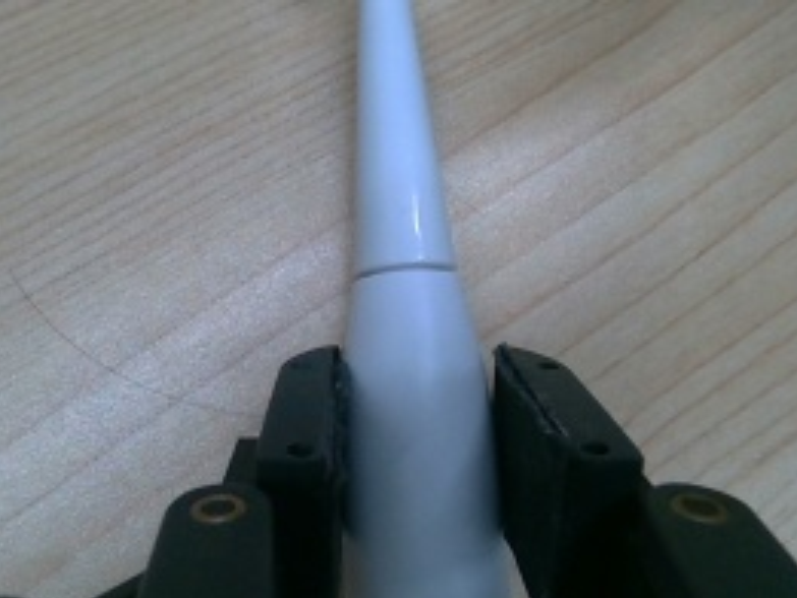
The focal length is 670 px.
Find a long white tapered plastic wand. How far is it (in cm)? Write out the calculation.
Position in the image: (404, 367)
Edges: (349, 368), (480, 364)
Size in pixels = sqrt((480 - 349)^2 + (368 - 364)^2) = 131 px
Physical size: about 1.8 cm
Distance = focal length * physical size / size in pixels = 670 * 1.8 / 131 = 9.2 cm
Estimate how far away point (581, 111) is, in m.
0.119
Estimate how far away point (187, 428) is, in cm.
11.0
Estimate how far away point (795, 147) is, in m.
0.121
